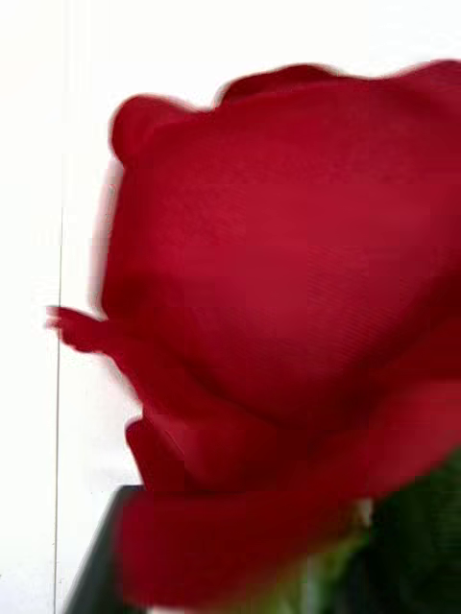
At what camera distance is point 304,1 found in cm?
10.2
